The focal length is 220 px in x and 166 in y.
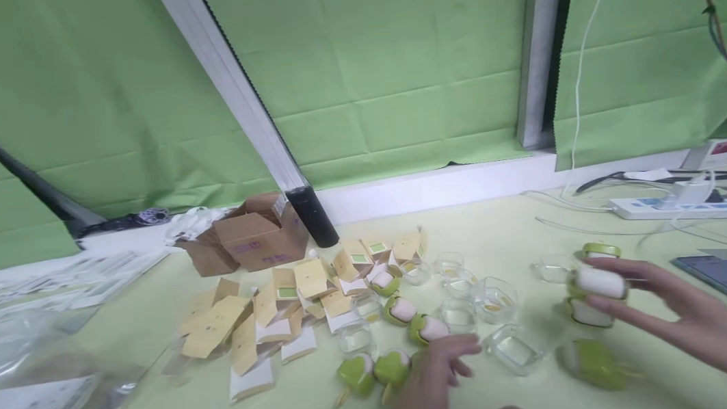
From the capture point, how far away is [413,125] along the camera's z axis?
0.62m

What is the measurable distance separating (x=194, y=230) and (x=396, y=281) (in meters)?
0.54

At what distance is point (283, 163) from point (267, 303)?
0.48 metres

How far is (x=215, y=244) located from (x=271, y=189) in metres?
0.29

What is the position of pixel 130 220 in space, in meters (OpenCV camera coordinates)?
(-0.740, 0.066, 0.745)

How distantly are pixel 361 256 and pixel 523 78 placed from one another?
72.3 cm

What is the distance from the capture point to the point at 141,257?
82.9 cm

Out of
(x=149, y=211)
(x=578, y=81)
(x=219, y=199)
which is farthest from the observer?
(x=219, y=199)

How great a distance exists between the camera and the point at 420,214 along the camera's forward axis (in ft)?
2.26

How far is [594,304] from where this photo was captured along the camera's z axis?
8.17 inches

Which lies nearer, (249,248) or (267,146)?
(249,248)

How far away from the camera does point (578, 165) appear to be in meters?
0.59

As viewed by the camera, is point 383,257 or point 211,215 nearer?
point 383,257

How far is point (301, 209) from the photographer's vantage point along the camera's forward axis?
0.54m

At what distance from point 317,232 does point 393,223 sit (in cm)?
22.6

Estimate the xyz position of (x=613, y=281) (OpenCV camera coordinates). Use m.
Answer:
(0.248, 0.101, 0.209)

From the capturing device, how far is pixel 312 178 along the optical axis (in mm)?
748

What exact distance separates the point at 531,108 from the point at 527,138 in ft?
0.35

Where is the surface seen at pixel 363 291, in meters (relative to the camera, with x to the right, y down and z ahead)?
(0.002, 0.212, 0.417)

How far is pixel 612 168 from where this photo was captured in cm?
59.0

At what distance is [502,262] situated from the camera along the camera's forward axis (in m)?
0.43

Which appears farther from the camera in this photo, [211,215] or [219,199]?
[219,199]

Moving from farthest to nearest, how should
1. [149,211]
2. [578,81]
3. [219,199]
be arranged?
[219,199]
[149,211]
[578,81]
